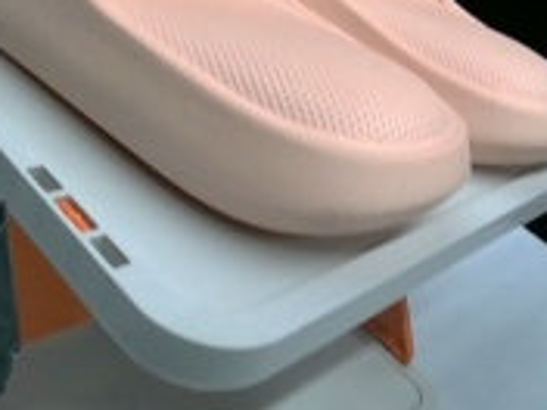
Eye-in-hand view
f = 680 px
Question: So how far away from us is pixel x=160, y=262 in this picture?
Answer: around 14.2 centimetres

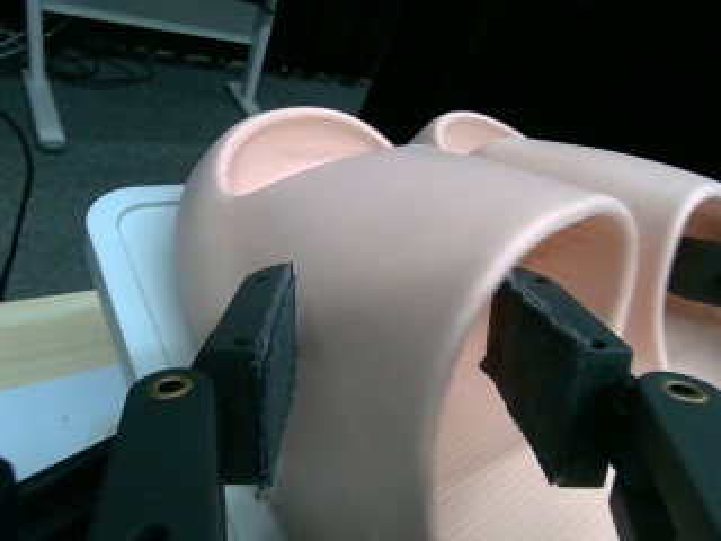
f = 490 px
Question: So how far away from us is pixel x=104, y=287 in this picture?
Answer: around 14.6 centimetres

